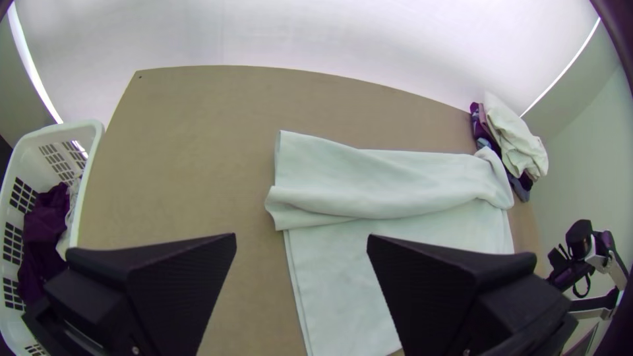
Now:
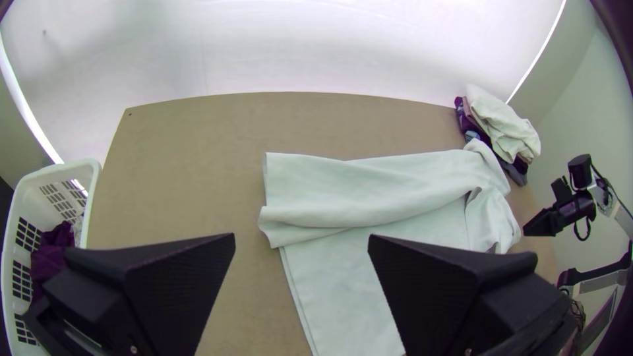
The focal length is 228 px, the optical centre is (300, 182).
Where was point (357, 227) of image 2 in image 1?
[364, 218]
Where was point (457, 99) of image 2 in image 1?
[473, 104]
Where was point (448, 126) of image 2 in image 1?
[461, 130]
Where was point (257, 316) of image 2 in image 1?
[253, 300]
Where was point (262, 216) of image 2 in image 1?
[270, 196]
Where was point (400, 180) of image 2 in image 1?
[411, 177]
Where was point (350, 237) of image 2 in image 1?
[356, 228]
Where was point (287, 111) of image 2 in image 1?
[304, 90]
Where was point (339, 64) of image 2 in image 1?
[362, 50]
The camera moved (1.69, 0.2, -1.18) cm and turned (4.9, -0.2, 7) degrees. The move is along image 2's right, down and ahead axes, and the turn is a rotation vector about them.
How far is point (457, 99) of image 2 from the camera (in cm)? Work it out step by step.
Same point in image 1: (473, 104)
Lens distortion: too large to triangulate
Depth ≈ 59.7 cm
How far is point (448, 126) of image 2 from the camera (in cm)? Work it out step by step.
Same point in image 1: (461, 130)
Lens distortion: too large to triangulate
Depth ≈ 53.8 cm
